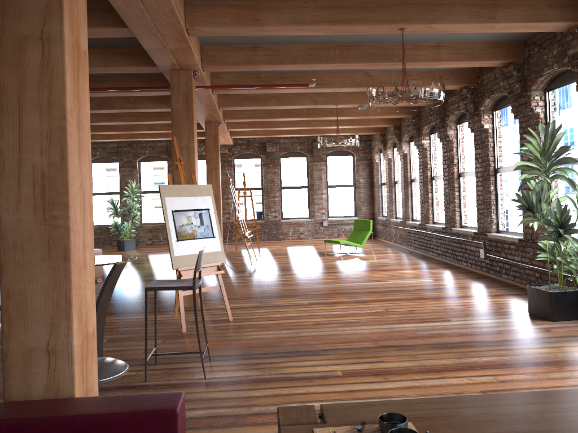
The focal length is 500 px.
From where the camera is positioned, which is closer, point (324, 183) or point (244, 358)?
point (244, 358)

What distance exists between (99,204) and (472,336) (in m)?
13.3

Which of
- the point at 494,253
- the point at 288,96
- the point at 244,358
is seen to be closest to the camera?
the point at 244,358

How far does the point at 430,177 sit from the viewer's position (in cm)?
1104

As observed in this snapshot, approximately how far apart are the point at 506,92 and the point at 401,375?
5.06 m

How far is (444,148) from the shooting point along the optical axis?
9.85 meters

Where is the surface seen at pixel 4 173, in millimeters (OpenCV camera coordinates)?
(-1171, -80, 2056)

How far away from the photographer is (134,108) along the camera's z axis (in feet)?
30.6

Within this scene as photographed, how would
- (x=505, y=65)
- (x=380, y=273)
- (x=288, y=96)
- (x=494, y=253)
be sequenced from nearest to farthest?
(x=505, y=65) → (x=494, y=253) → (x=380, y=273) → (x=288, y=96)

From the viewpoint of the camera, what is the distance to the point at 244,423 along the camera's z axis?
306 cm

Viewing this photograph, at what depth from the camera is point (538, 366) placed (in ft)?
12.7

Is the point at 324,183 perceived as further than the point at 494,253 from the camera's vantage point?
Yes

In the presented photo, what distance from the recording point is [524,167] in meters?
5.31

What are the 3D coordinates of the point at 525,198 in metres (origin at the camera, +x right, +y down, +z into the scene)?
(2.53, 0.06, 5.36)

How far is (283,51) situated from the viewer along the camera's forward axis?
6.56 metres

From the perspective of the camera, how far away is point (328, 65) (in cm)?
665

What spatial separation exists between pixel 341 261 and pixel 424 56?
5.04 m

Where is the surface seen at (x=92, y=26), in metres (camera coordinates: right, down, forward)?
(-1.95, -1.66, 4.96)

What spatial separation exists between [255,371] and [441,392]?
141 centimetres

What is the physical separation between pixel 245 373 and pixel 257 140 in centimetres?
1220

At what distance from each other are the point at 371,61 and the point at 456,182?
12.9 ft

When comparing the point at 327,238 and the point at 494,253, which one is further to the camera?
the point at 327,238

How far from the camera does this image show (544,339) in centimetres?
457
